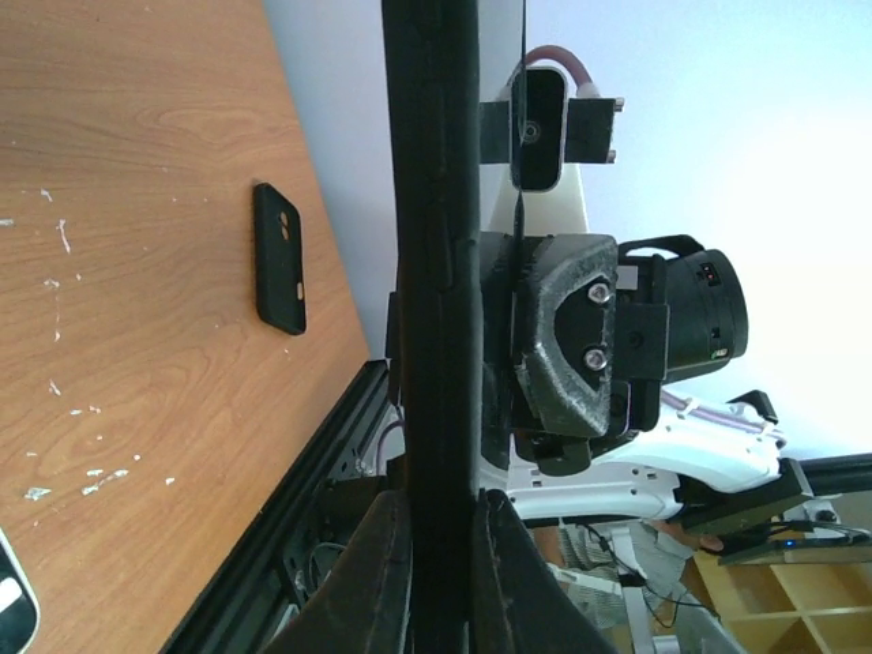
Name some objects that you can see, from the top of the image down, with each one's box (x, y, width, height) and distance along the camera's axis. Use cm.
1. black phone case: [253, 183, 54, 152], 54.4 cm
2. wooden shelf: [700, 560, 96, 59], 337.8 cm
3. wooden shelf: [771, 564, 101, 46], 316.4 cm

